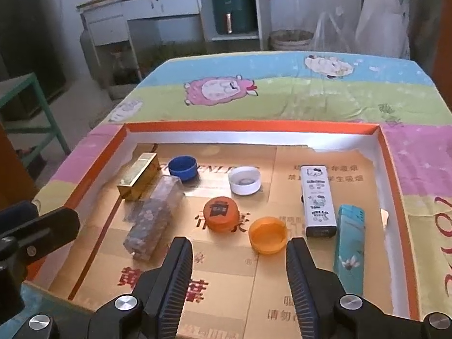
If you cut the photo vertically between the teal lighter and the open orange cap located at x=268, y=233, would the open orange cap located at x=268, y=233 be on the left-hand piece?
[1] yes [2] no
[1]

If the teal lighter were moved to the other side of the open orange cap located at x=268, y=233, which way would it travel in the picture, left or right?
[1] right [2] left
[2]

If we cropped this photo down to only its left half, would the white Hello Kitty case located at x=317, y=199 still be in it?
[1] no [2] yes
[1]

